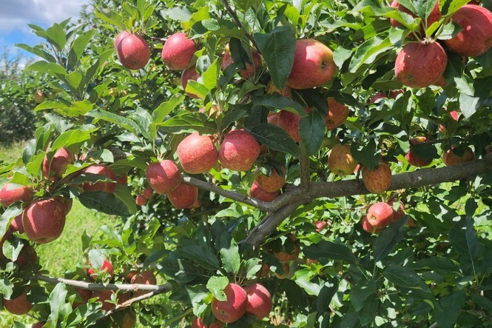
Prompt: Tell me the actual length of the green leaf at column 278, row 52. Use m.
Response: About 0.081 m.

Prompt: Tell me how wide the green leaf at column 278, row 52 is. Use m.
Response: About 0.043 m.

